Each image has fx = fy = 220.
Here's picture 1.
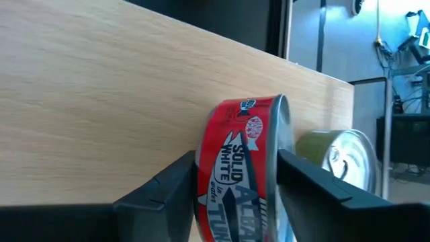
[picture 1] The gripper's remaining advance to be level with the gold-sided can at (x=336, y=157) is 5 cm.
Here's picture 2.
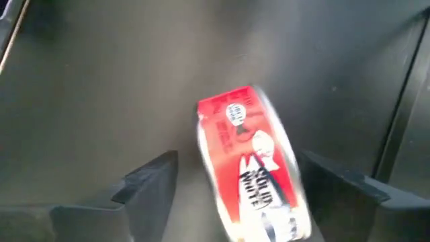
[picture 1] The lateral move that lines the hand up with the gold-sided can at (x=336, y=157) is 8 cm right.
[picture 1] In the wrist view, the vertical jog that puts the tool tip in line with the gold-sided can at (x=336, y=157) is 3 cm down.
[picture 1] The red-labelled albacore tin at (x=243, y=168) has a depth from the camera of 8 cm.
